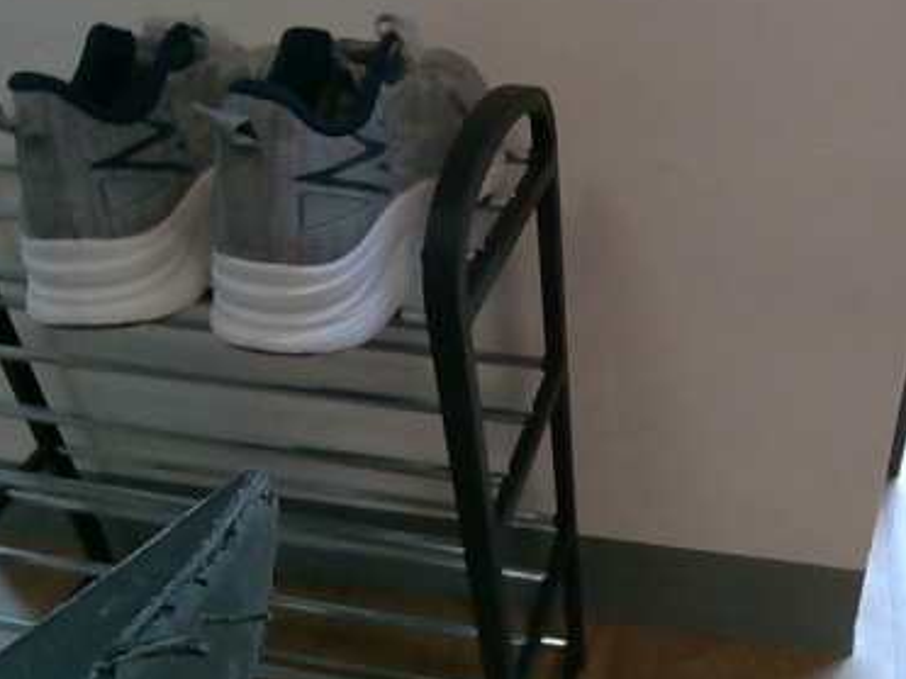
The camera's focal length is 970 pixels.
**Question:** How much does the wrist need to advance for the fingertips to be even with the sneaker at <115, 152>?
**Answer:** about 13.0 in

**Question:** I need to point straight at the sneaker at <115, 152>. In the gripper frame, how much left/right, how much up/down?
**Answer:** left 8.9 in; down 3.8 in

